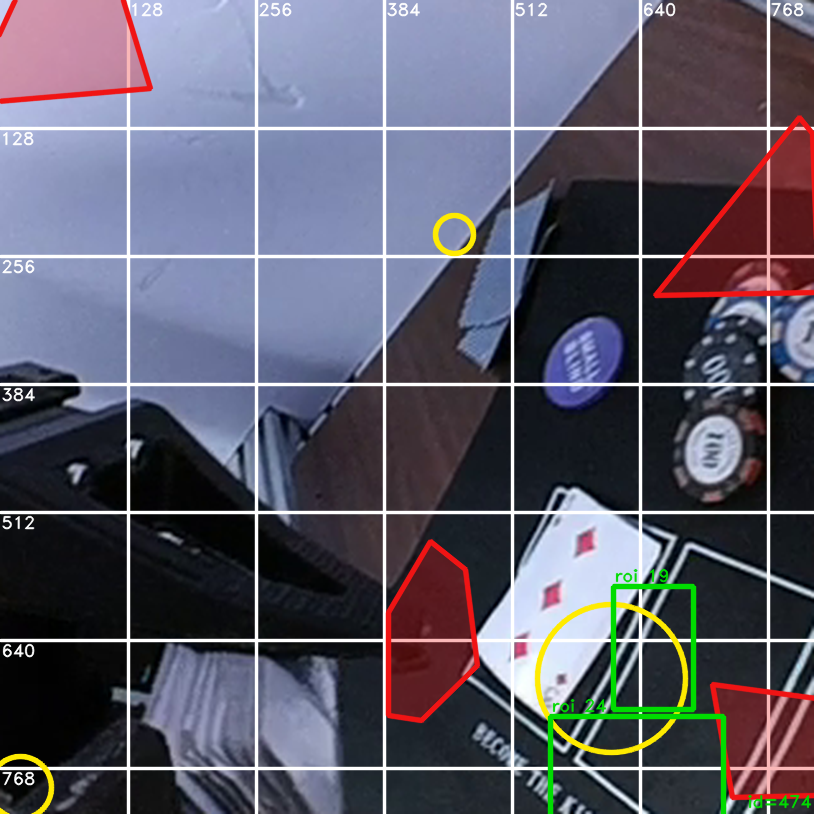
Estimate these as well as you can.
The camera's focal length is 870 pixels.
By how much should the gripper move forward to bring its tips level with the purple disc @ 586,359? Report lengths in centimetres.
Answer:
29.7 centimetres in the pointing direction.
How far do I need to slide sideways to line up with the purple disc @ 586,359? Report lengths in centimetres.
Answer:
That's 4.9 centimetres to the right.
